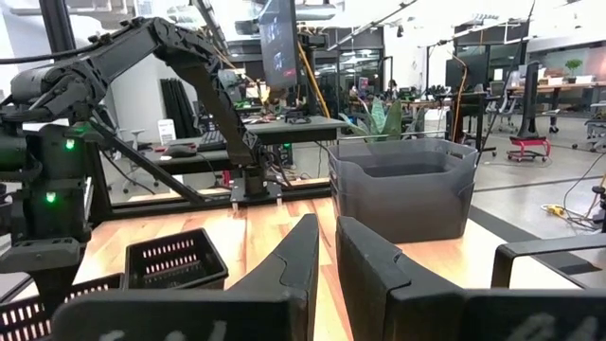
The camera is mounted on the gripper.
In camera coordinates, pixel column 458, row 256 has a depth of 0.439m.
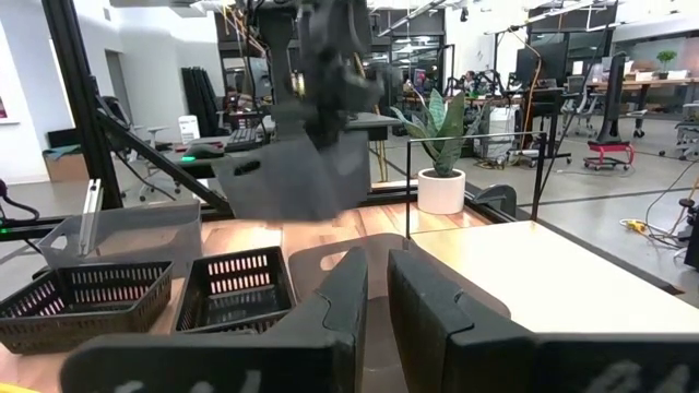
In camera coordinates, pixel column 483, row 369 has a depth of 0.048m.
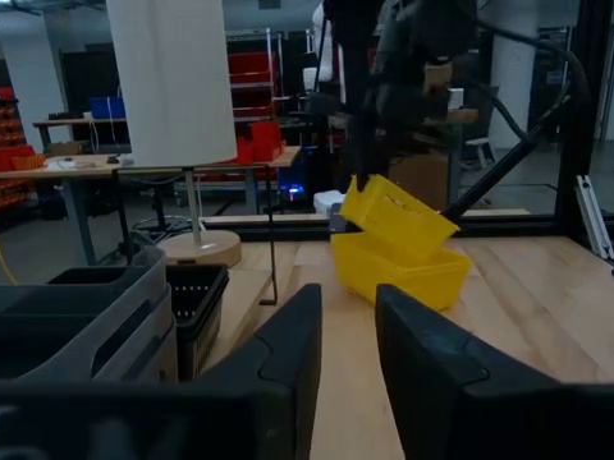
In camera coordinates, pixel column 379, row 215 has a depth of 0.498m.
